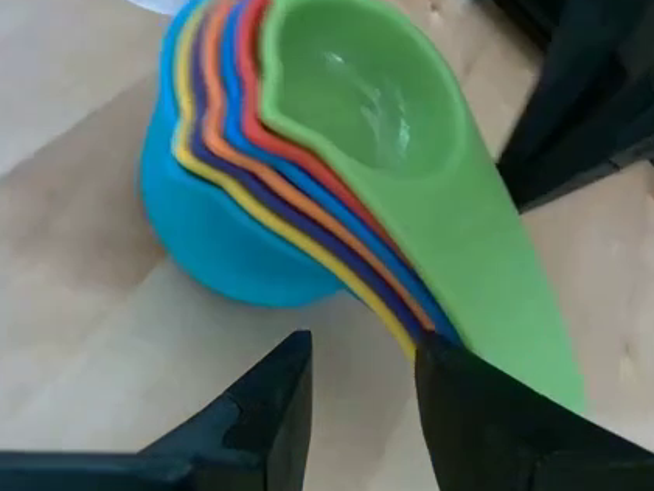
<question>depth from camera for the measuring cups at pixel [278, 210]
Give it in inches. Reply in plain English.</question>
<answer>I'd estimate 4.1 in.</answer>
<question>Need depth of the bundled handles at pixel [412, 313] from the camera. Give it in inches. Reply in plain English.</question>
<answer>Looks like 4.5 in.</answer>
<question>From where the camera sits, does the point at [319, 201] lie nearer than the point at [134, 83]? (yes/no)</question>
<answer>Yes</answer>
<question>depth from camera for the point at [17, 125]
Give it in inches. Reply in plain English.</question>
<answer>About 5.6 in.</answer>
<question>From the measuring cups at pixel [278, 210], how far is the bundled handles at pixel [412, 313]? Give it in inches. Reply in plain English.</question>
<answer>Looks like 1.5 in.</answer>
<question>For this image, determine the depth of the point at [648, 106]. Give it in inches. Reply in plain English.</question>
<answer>Somewhere near 4.8 in.</answer>
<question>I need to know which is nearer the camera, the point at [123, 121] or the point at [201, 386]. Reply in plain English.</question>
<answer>The point at [201, 386] is closer.</answer>
